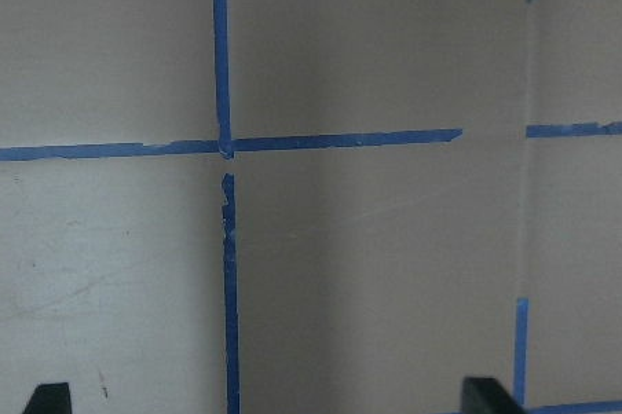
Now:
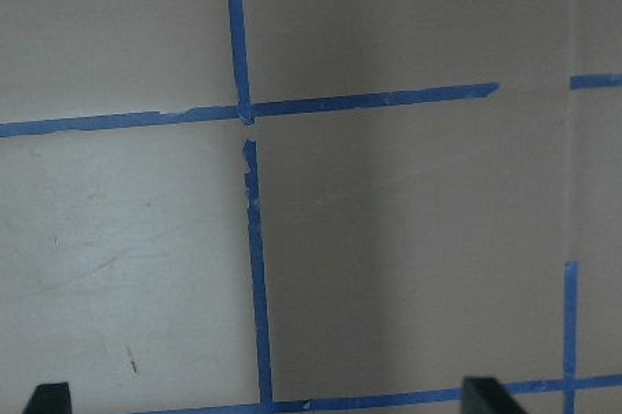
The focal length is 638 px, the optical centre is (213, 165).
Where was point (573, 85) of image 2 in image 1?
[528, 134]
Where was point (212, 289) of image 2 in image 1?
[186, 317]
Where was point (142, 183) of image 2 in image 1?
[122, 212]
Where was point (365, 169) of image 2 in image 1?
[336, 206]
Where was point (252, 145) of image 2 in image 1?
[231, 178]
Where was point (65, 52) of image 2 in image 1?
[53, 82]
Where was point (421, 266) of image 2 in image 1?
[385, 299]
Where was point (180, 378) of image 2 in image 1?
[151, 404]
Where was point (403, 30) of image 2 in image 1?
[376, 77]
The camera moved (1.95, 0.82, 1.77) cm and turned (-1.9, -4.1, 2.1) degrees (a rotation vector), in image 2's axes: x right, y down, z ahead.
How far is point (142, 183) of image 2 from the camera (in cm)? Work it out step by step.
Same point in image 1: (122, 212)
Lens distortion: small
With the camera's turn undone = (122, 212) rotated by (1.9, 4.1, -2.1) degrees = (170, 193)
Parallax in x = 170 - 142 = 28 px
Pixels from centre = 170 - 213 = -43 px
Depth = (focal length · move right - pixels from centre · move ahead) / parallax = (638 · 1.95 - (-43) · 1.77) / 28 = (1244.1 - (-76.11)) / 28 = 1320.21 / 28 = 47.2 cm
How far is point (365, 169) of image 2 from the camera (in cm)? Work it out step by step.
Same point in image 1: (336, 206)
Lens distortion: small
With the camera's turn undone = (336, 206) rotated by (1.9, 4.1, -2.1) degrees = (385, 180)
Parallax in x = 385 - 365 = 20 px
Pixels from centre = 385 - 213 = 172 px
Depth = (focal length · move right - pixels from centre · move ahead) / parallax = (638 · 1.95 - 172 · 1.77) / 20 = (1244.1 - 304.44) / 20 = 939.66 / 20 = 47.0 cm
